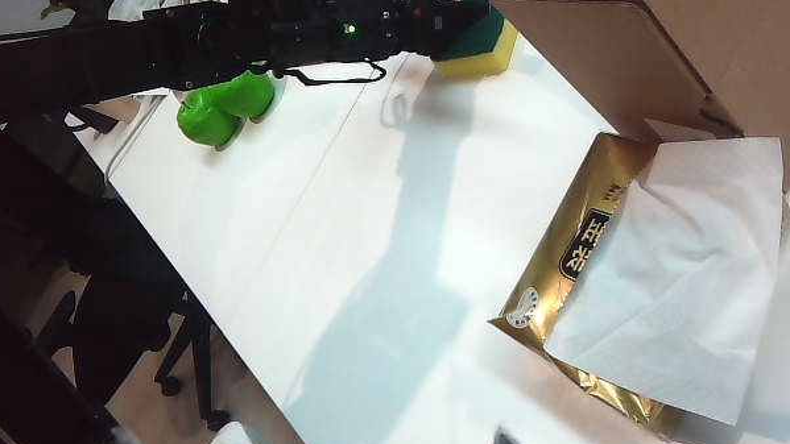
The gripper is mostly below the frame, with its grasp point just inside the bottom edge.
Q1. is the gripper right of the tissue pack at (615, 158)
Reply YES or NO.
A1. NO

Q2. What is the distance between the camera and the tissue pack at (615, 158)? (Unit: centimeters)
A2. 33.5 cm

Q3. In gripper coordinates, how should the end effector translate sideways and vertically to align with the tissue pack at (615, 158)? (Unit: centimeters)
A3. right 13.7 cm, down 7.1 cm

